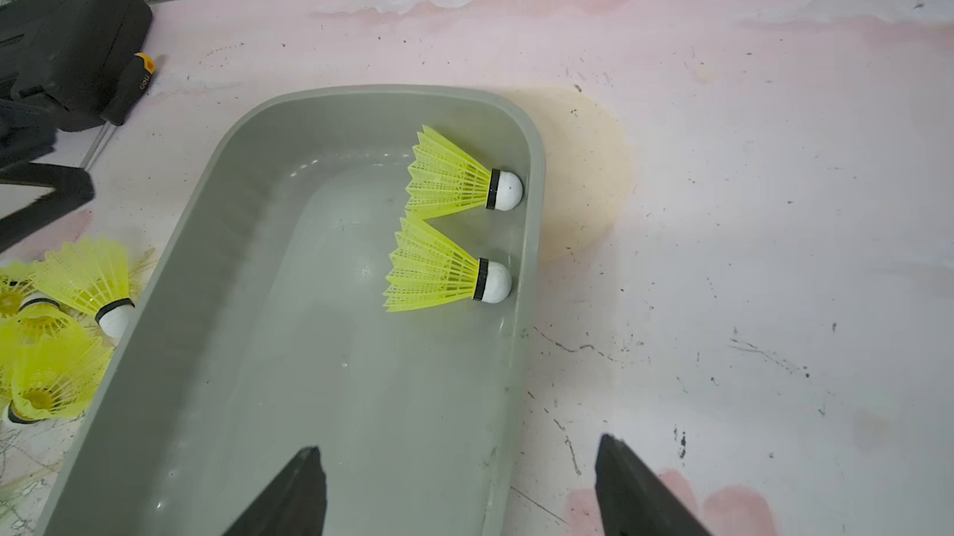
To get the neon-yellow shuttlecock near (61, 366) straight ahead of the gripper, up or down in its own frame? down
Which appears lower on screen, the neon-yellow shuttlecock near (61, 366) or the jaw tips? The jaw tips
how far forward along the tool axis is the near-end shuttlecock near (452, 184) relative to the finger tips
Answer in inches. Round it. 8
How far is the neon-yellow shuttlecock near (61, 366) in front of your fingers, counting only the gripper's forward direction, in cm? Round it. 18
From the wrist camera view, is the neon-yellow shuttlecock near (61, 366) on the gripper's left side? Yes
